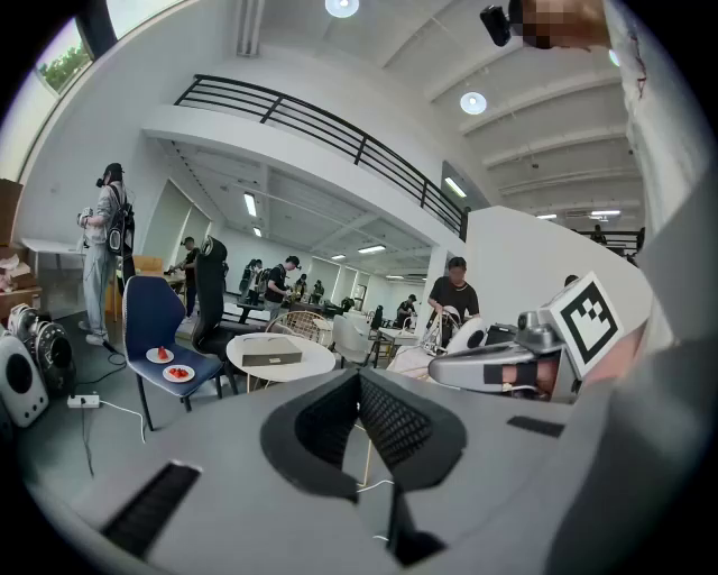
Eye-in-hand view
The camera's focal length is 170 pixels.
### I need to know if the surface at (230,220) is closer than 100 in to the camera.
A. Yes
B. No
B.

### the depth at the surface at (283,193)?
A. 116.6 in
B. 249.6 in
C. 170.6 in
A.

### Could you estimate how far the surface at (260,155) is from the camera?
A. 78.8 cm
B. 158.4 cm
B.

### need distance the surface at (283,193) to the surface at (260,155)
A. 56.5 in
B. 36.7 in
A.

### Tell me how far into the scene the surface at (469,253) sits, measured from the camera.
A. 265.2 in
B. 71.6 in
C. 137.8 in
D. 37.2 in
C.

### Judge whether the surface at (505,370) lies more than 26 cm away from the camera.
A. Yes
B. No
B.

